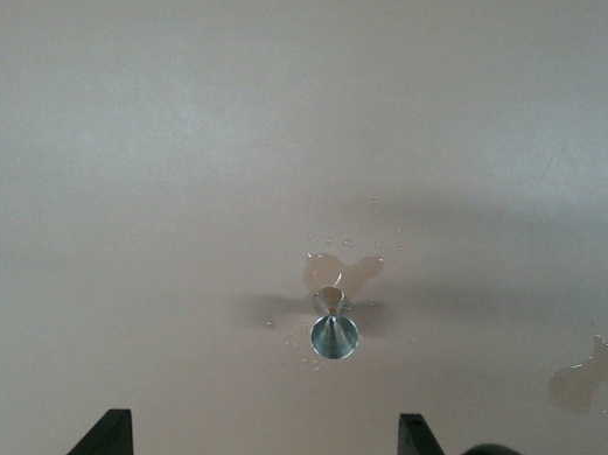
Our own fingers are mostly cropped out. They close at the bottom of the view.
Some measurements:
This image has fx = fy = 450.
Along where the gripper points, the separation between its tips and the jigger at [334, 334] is 11.4 inches.
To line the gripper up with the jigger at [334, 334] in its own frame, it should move 2.0 inches to the right and 1.3 inches down.
